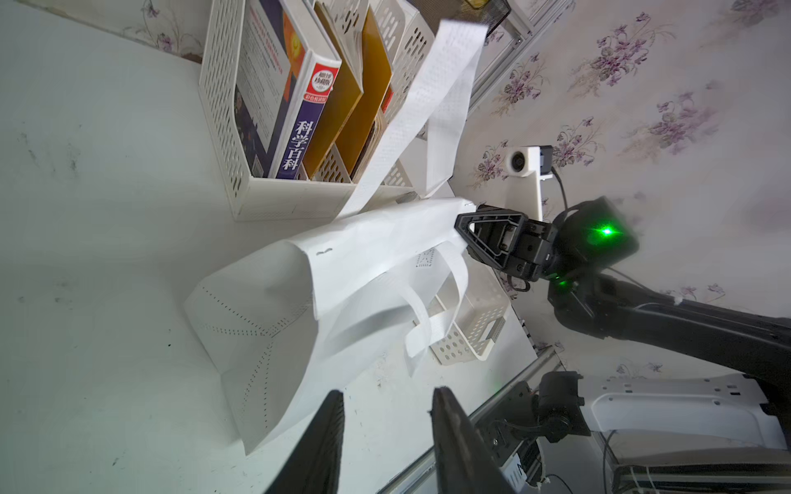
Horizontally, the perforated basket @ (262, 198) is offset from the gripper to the left.
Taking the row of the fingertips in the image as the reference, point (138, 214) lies above it.
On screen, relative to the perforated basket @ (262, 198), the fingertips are lower.
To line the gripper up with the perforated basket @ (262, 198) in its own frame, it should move 0.18 m left and 0.03 m down.
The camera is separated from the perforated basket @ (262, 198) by 0.38 m.
